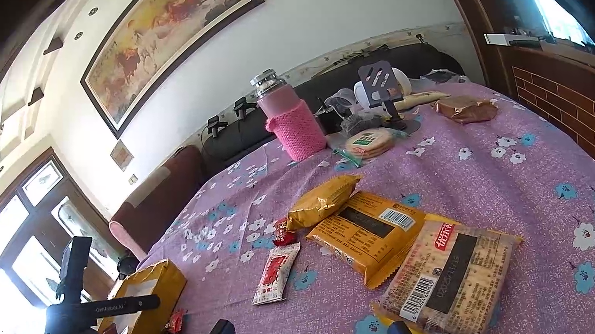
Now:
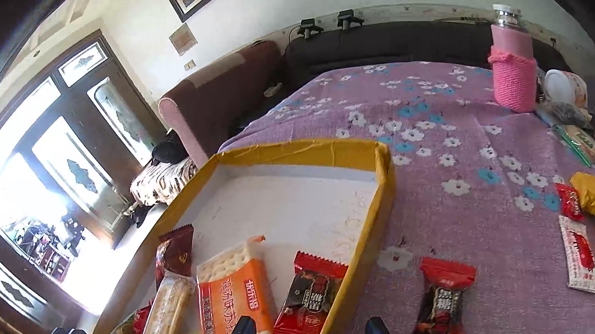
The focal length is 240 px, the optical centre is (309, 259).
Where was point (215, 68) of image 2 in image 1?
[147, 186]
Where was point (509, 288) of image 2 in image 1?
[211, 320]
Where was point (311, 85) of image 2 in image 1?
[191, 200]
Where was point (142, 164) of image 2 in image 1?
[113, 278]
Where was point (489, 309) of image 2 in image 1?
out of view
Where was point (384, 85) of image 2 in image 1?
[228, 186]
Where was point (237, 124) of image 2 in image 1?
hidden
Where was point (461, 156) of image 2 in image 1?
[227, 238]
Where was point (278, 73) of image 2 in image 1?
[204, 174]
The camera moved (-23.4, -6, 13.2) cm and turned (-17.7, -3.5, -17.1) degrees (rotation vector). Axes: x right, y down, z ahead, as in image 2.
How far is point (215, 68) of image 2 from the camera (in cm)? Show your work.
Match in image 1: (147, 186)
Lens distortion: too large to triangulate
Estimated depth ≈ 96.8 cm
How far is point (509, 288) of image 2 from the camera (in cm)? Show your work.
Match in image 1: (211, 320)
Lens distortion: too large to triangulate
Estimated depth ≈ 12.1 cm
